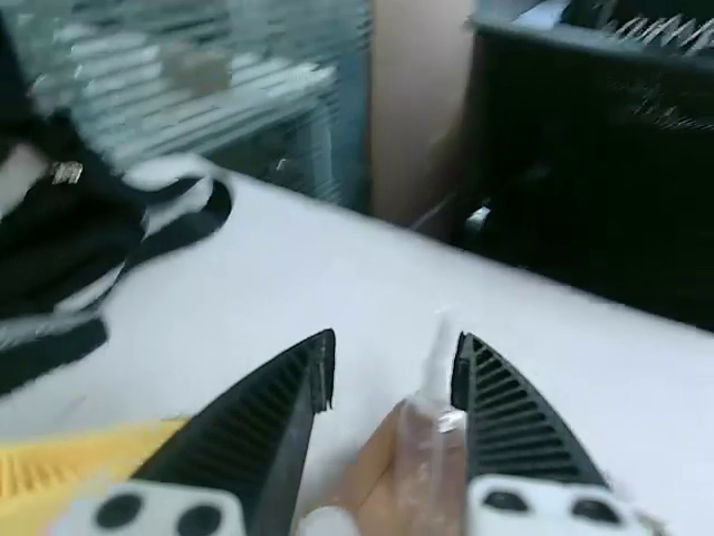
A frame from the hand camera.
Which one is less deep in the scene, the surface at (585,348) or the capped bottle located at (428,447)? capped bottle located at (428,447)
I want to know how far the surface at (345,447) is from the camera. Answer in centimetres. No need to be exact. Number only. 35
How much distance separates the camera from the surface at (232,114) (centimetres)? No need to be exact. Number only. 88
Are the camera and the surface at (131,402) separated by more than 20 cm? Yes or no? yes
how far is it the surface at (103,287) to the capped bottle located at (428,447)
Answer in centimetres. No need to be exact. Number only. 34
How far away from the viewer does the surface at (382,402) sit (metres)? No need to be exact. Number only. 0.38
